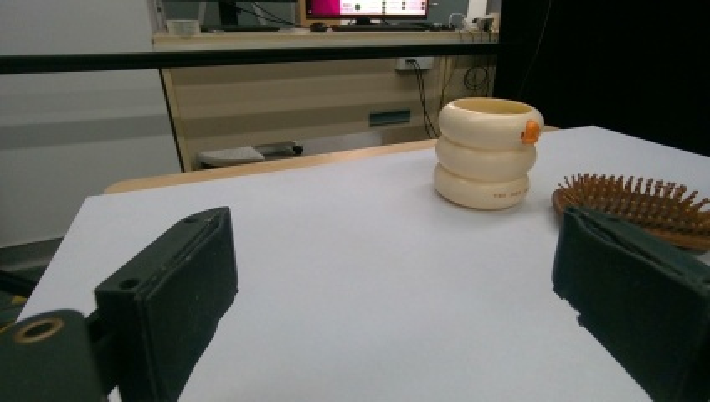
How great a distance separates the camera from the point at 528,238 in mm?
332

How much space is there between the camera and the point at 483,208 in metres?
0.38

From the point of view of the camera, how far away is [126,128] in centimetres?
126.5

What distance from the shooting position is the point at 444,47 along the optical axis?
51.38 inches

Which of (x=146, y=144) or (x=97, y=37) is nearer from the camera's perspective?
(x=97, y=37)

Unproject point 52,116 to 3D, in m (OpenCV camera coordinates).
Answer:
(-0.985, -0.274, 1.171)

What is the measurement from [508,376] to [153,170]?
1449 millimetres

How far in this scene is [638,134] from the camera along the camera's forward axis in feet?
4.28

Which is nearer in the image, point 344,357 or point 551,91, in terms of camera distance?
point 344,357

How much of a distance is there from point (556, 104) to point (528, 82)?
0.627ft

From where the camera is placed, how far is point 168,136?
4.372ft

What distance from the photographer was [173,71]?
4.192 ft

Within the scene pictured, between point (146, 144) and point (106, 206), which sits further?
point (146, 144)

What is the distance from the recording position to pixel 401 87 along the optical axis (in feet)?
5.41

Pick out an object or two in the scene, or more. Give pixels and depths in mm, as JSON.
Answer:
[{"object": "brush", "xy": [642, 205], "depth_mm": 346}, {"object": "cup", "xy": [488, 163], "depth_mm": 351}]

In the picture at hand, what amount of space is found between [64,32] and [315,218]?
1264mm

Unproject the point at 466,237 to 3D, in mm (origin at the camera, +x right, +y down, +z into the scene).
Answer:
(101, 33, 334)

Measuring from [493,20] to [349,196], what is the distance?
1.65m
